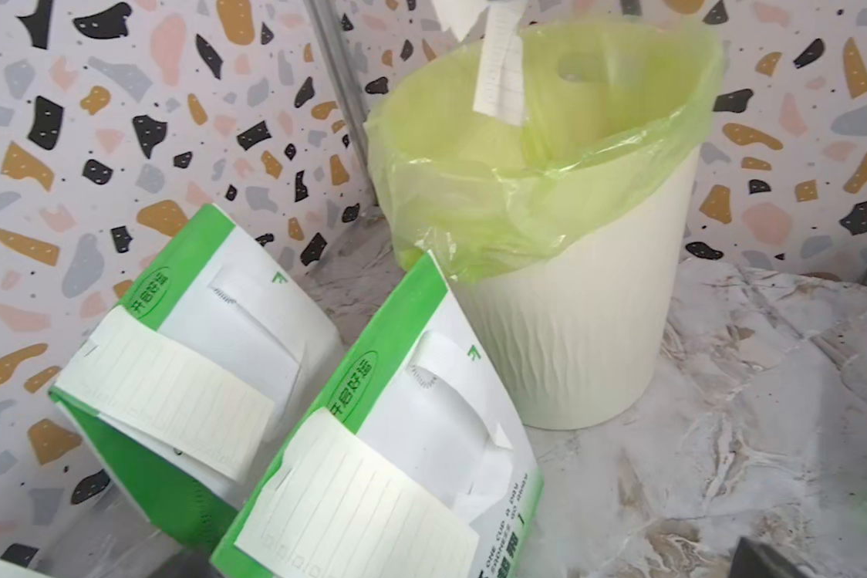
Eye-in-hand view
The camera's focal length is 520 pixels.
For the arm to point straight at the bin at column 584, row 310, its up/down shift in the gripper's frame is 119 millimetres down.
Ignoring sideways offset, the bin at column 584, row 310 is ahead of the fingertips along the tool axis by 293 millimetres.
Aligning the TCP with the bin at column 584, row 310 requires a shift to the right.
